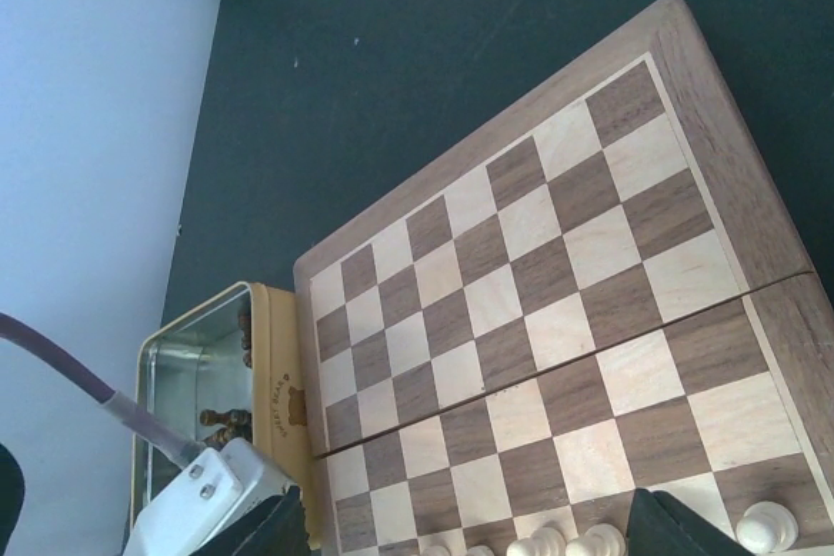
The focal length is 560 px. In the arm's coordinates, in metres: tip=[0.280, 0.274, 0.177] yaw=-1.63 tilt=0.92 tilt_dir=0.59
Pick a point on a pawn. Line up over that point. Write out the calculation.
Pawn: at (601, 548)
Spot straight below the gripper: (708, 489)
Error right in the picture ≈ -0.038 m
Error up in the picture ≈ -0.022 m
Picture right, in the arm's axes = (cos(yaw), sin(yaw)) = (cos(-1.63), sin(-1.63)) = (-0.059, -0.998)
Picture up, in the arm's axes = (-sin(yaw), cos(yaw)) = (0.998, -0.059)
Move = error right × picture right + error up × picture up = -0.038 × (-0.059, -0.998) + (-0.022) × (0.998, -0.059) = (-0.020, 0.039) m
Goal = tip + move = (0.280, 0.274) + (-0.020, 0.039) = (0.260, 0.313) m
Distance to move = √((-0.020)² + 0.039²) = 0.044 m
Already lined up (within 0.02 m)? 0.044 ≥ 0.02, so no
